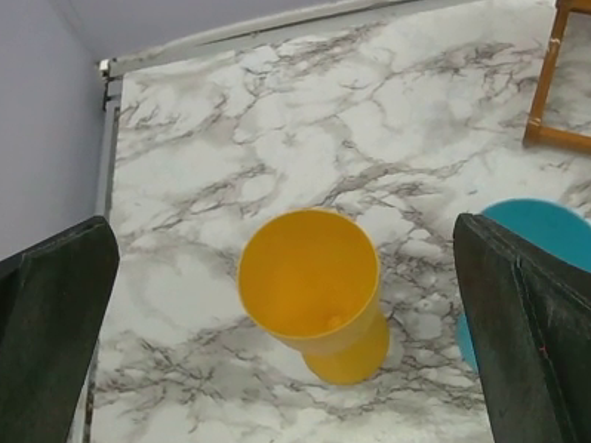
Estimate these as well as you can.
Moving the blue cup at <545, 222> away from the photo's centre by pulling: which side is the puller on, left or right?
right
Suppose the orange cup at <308, 273> stays put and the blue cup at <545, 222> is blown toward it. Would the blue cup at <545, 222> drift to the right in the photo?
no
